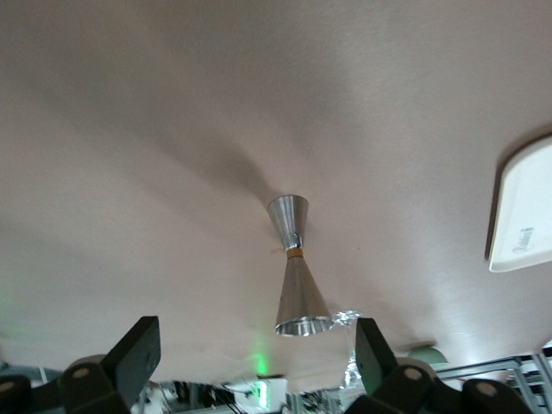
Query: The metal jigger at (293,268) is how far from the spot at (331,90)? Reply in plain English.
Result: Around 14.2 cm.
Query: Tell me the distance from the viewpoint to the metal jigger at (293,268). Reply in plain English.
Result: I'd estimate 27.8 cm.
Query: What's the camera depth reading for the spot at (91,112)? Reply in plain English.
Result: Close to 21.1 cm.
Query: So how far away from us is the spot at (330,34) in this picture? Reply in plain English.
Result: It's 18.7 cm away.
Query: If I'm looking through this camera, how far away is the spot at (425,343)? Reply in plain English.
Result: I'd say 100.5 cm.
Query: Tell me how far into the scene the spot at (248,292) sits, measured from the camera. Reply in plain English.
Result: It's roughly 49.5 cm from the lens.
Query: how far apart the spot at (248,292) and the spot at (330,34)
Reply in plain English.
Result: My estimate is 38.6 cm.
